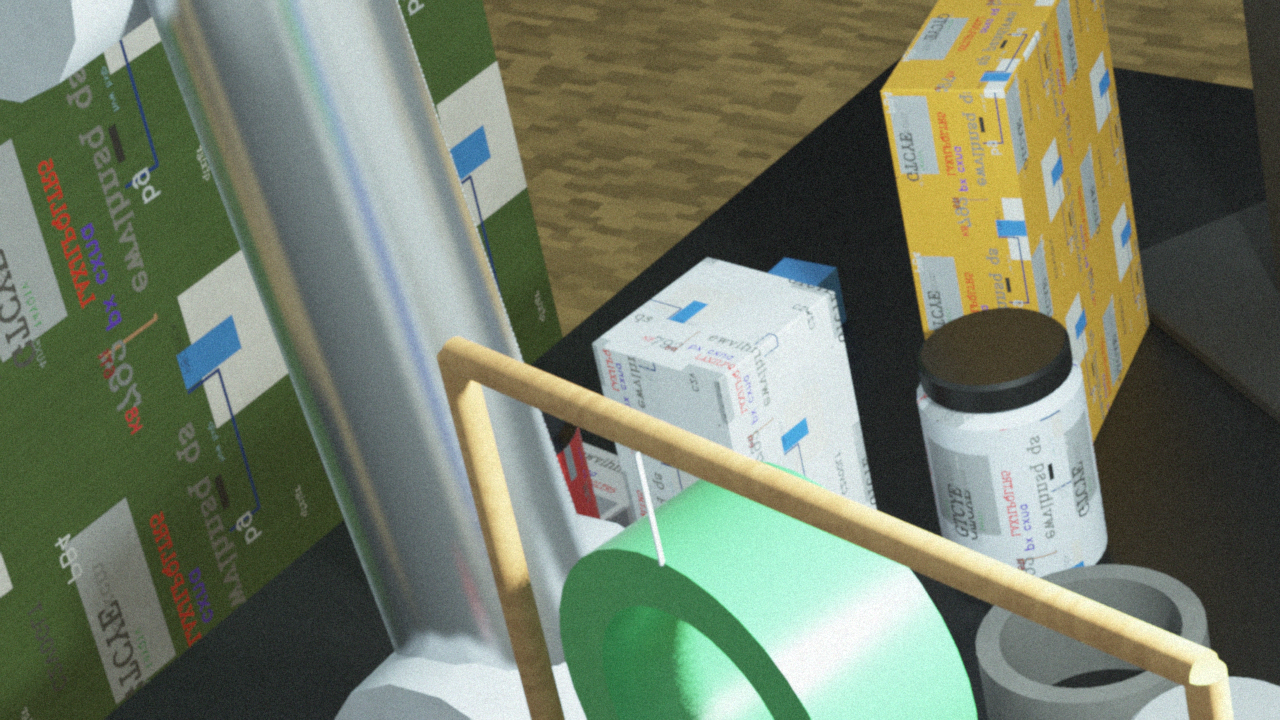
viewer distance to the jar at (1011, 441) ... 157cm
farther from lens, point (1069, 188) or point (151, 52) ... point (151, 52)
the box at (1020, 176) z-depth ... 159cm
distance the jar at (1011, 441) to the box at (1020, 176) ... 12cm
